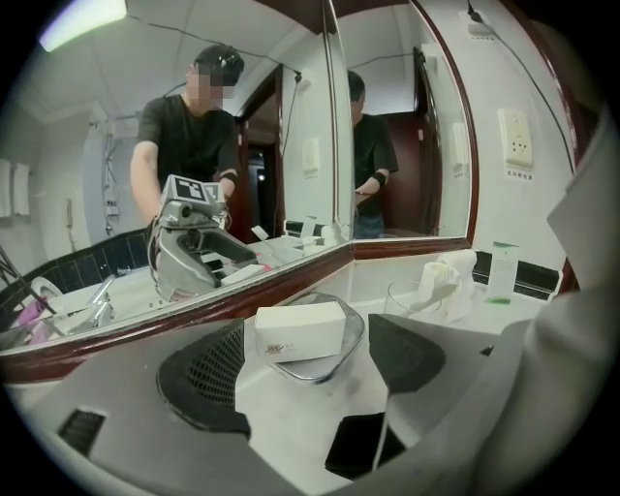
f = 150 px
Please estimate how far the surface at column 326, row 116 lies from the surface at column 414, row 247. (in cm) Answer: 62
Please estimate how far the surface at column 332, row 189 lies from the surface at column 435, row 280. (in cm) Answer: 50
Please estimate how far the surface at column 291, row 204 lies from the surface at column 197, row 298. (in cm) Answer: 75
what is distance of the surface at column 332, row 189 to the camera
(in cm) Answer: 58
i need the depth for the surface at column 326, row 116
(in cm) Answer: 50
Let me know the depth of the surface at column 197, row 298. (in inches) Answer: 4
